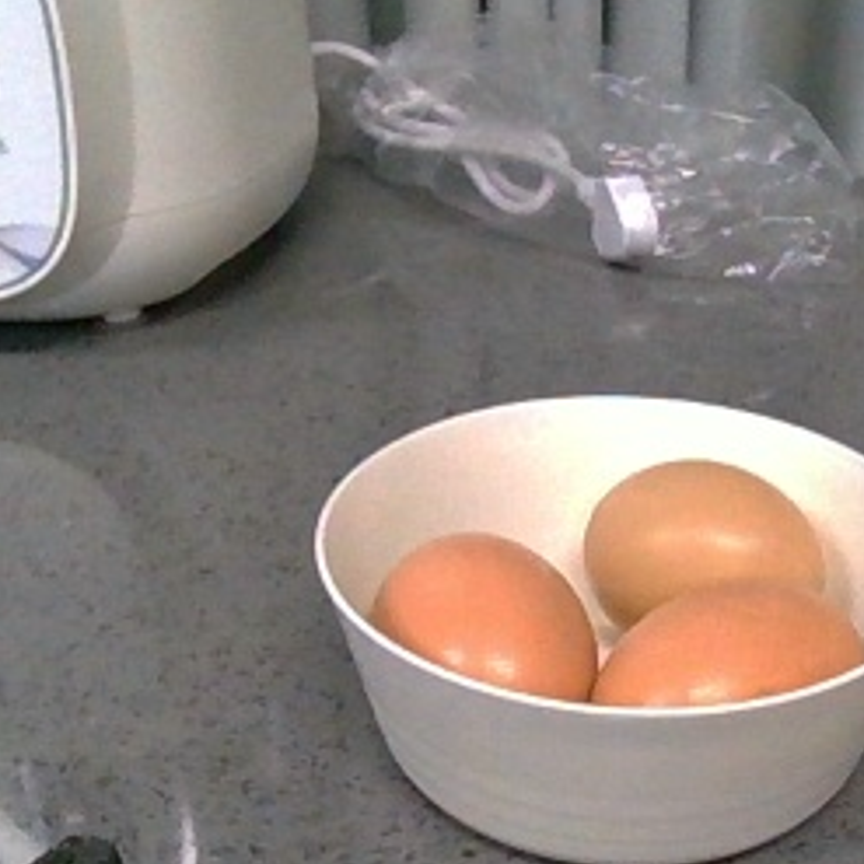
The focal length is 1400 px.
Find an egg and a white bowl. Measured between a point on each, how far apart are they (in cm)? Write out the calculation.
Egg: pixel (473, 603), depth ≈ 25.6 cm
White bowl: pixel (575, 781), depth ≈ 23.3 cm
Gap in the image plane ≈ 3.5 cm
Depth gap = 25.6 - 23.3 = 2.3 cm
Straight-line distance = √(gap in the image plane² + depth gap²) = √(3.5² + 2.3²) = 4.2 cm
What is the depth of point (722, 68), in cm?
65.6
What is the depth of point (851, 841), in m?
0.26
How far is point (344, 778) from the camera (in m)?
0.28
